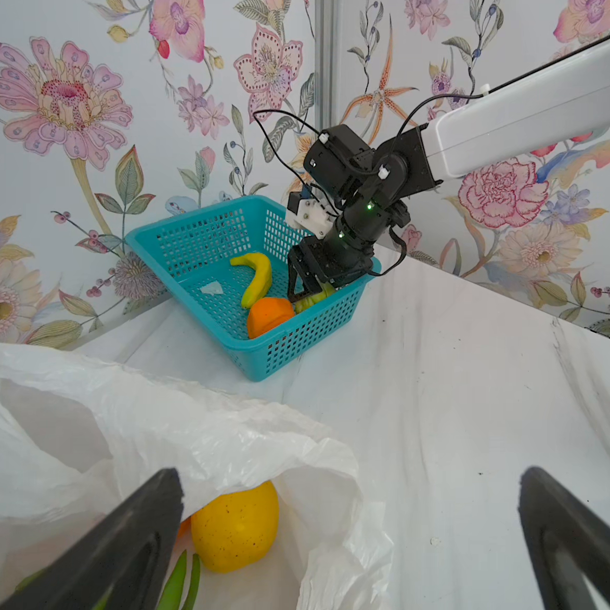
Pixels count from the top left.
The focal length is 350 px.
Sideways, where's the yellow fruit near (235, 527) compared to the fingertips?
Left 93 mm.
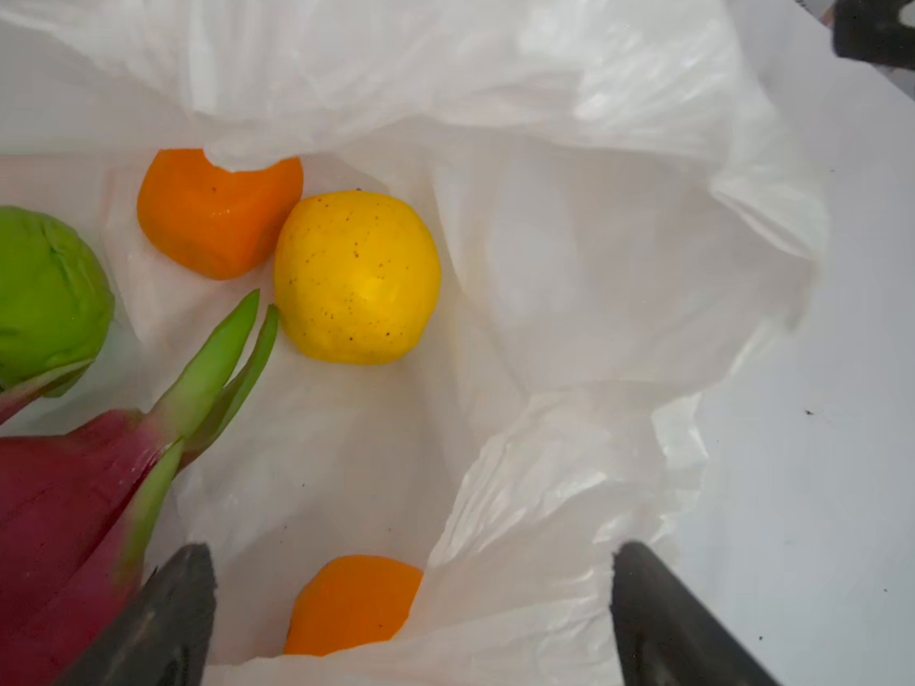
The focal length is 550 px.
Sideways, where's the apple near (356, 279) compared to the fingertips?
Left 21 mm.
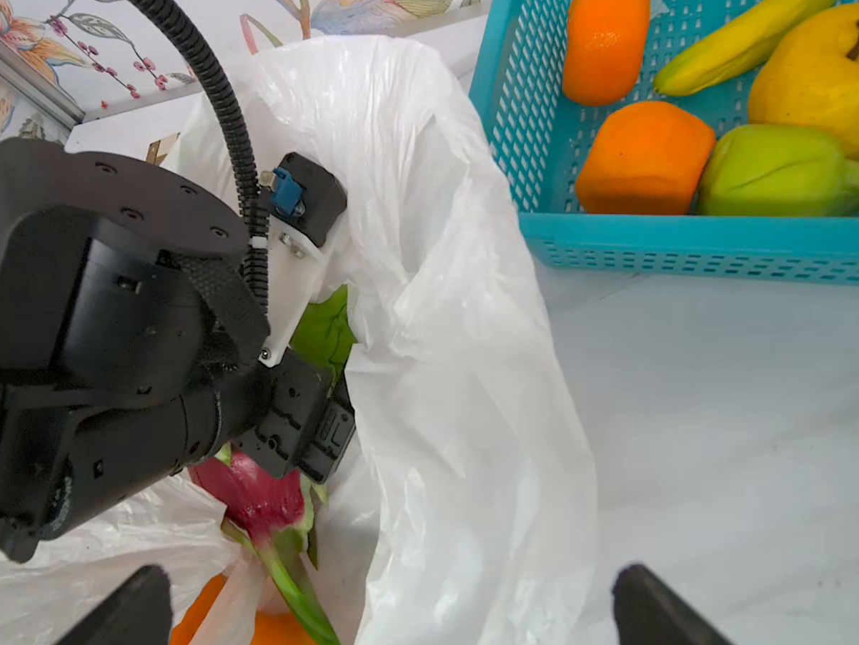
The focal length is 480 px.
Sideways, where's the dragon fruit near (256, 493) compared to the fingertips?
Left 77 mm.
